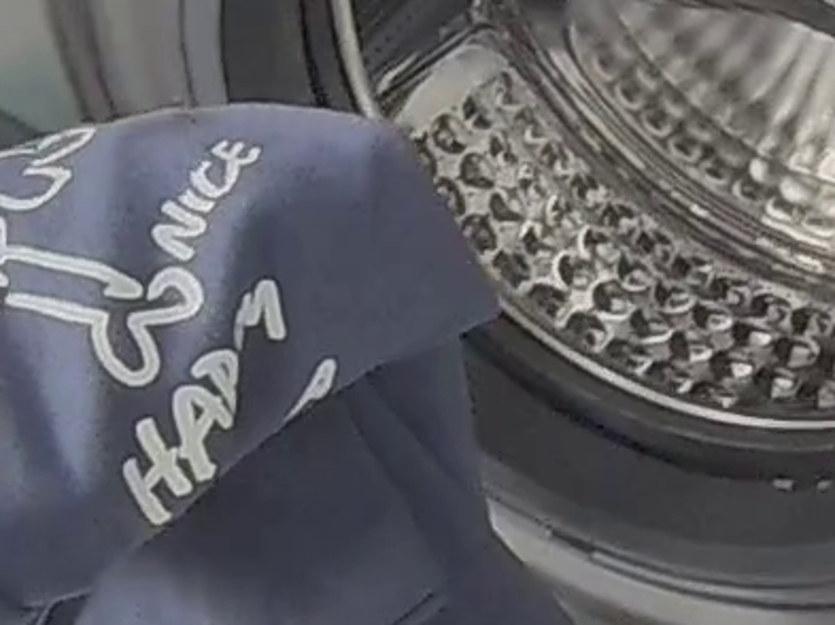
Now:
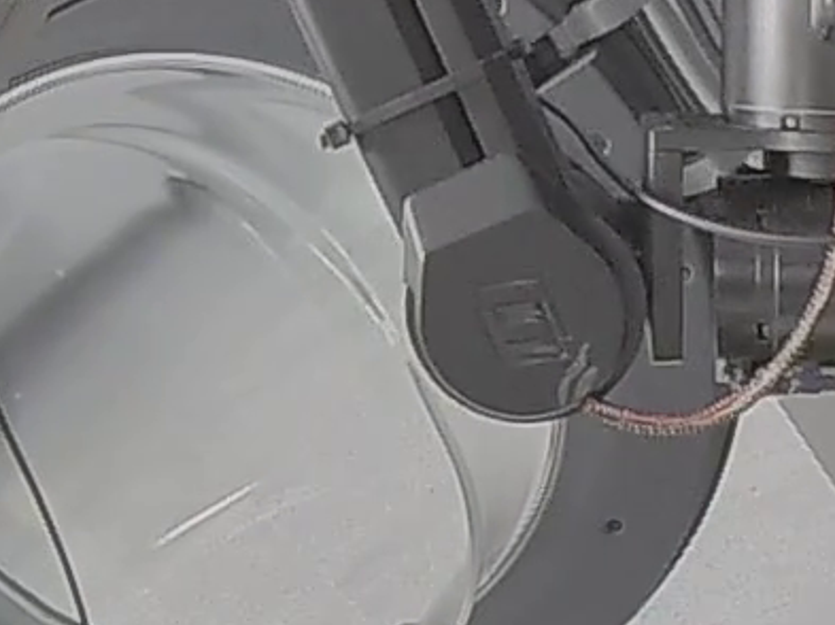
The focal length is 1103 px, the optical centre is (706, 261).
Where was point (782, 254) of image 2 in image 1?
moved
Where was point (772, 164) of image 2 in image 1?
moved
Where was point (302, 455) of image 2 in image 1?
out of view
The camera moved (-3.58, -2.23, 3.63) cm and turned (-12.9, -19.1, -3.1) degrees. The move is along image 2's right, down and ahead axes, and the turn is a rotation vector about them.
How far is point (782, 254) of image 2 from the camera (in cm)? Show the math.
Match in image 1: it moved, so can't triangulate
Depth ≈ 27.4 cm
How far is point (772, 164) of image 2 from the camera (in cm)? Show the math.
Match in image 1: it moved, so can't triangulate
Depth ≈ 28.2 cm
